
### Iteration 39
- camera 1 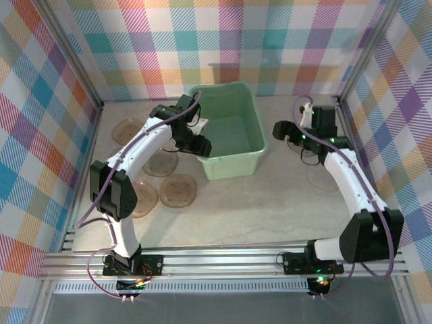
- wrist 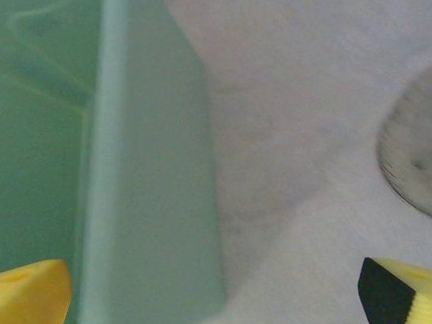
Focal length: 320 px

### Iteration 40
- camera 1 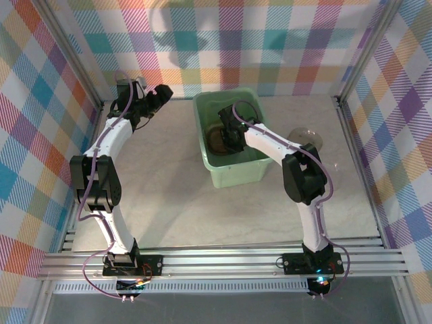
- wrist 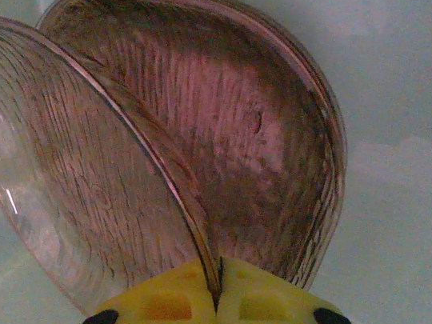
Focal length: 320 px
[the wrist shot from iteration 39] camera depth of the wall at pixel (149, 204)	19.5 cm.
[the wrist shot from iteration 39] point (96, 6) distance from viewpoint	29.7 cm.
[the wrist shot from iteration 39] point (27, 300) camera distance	7.3 cm.
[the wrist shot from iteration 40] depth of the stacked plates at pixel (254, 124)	12.3 cm.
